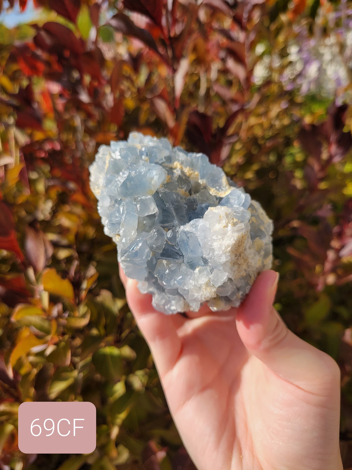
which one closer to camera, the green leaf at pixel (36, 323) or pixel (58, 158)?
The green leaf at pixel (36, 323).

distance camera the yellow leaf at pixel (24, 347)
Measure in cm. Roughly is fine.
Roughly 32 cm.

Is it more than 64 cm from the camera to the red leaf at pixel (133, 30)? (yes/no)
No.

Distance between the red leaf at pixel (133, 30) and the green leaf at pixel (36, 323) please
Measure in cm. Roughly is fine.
Roughly 26 cm.

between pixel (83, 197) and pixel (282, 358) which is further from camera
Pixel (83, 197).

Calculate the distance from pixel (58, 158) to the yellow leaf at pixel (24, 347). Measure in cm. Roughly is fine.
Roughly 19 cm.

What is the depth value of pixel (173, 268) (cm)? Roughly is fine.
Roughly 28 cm.

